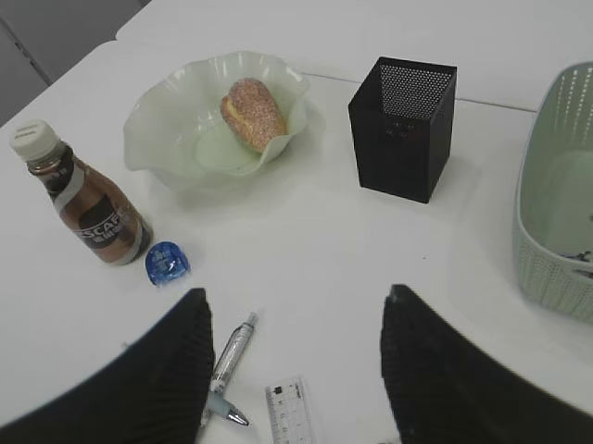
distance camera the pen at (226, 356)
0.378 m
Estimate how far from the lens the bread at (253, 113) is.
0.492 m
Less than 0.24 m from the camera: is that where the surface at (138, 120) is?
No
